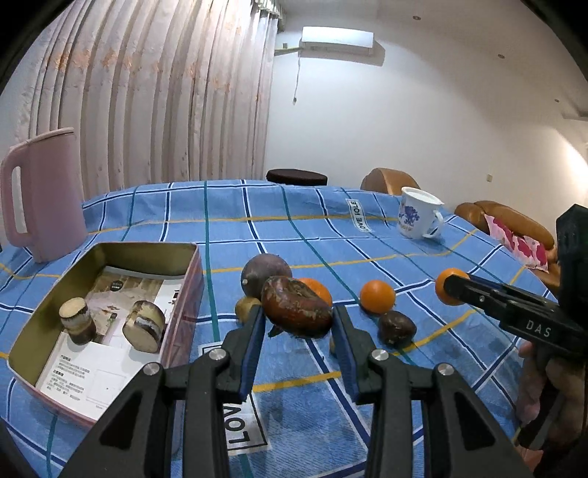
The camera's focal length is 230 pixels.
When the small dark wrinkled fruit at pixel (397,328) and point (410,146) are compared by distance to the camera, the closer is the small dark wrinkled fruit at pixel (397,328).
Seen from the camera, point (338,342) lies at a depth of 9.9 cm.
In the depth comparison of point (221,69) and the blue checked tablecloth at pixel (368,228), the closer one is the blue checked tablecloth at pixel (368,228).
